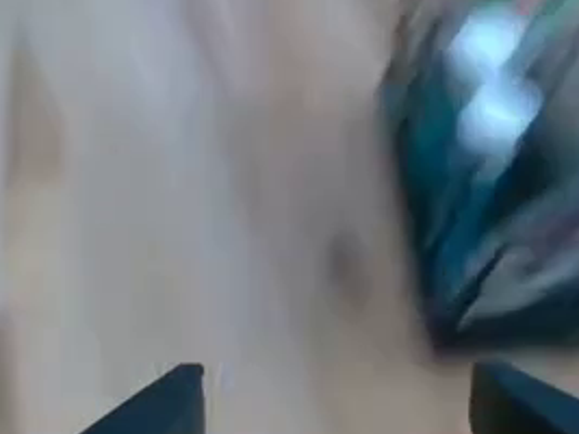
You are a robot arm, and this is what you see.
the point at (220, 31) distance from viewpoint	40.0 cm
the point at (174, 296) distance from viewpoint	31.9 cm
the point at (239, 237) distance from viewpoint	33.6 cm
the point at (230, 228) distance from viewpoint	33.8 cm
